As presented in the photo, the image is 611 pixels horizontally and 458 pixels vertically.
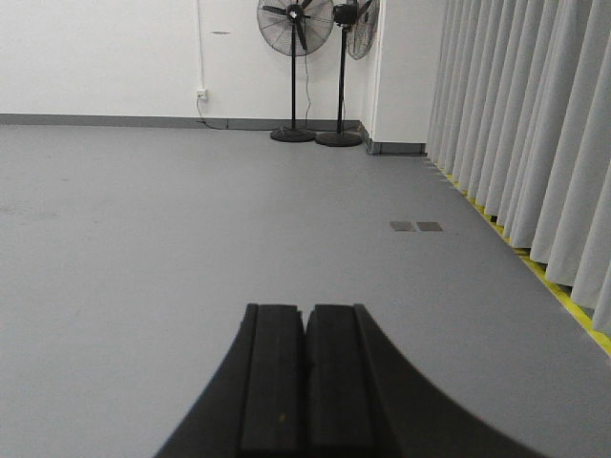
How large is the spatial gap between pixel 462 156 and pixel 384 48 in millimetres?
998

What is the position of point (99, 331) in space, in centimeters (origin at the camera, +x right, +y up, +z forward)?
(-67.5, -39.1, 156.9)

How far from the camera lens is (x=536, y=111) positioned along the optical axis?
195.2 centimetres

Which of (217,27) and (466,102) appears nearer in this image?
(466,102)

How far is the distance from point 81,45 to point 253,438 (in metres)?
4.554

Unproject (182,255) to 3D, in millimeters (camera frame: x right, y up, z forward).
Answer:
(-531, -183, 2060)

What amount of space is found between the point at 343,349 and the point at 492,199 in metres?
2.442

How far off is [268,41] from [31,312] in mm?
2915

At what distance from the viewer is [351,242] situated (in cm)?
219.6

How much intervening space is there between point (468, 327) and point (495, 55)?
1.402m

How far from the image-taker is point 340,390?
0.097m

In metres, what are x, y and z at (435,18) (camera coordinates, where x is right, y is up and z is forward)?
(0.863, 1.287, 3.147)

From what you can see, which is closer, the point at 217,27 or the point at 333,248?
the point at 333,248

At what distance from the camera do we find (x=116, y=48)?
13.083ft

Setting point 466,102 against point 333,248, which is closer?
point 333,248

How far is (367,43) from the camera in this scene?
3610 mm

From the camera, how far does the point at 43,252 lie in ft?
6.785

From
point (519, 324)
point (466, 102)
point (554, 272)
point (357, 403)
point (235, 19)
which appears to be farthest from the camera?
point (235, 19)

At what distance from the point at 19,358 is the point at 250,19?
3.197 metres

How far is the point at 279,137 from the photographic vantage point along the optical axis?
389.3 centimetres

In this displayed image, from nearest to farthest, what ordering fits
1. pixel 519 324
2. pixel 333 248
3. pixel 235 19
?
1. pixel 519 324
2. pixel 333 248
3. pixel 235 19

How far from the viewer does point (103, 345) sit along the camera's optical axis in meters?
1.504

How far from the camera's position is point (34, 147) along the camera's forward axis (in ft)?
11.745
